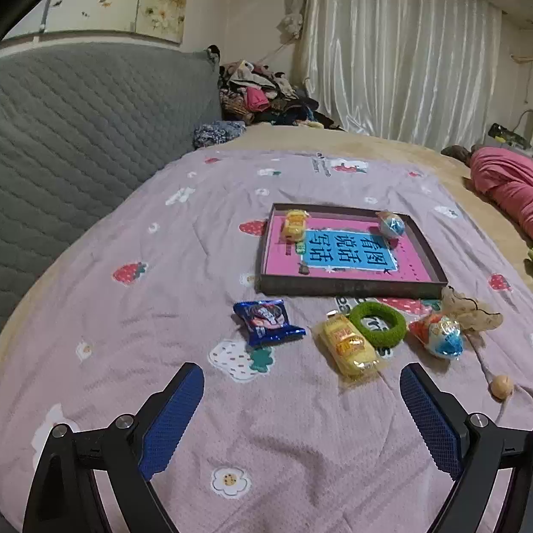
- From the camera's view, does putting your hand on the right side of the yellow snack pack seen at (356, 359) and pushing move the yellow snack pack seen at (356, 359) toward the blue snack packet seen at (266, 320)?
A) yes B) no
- A) yes
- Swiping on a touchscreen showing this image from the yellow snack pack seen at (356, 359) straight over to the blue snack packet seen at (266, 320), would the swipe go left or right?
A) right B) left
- B) left
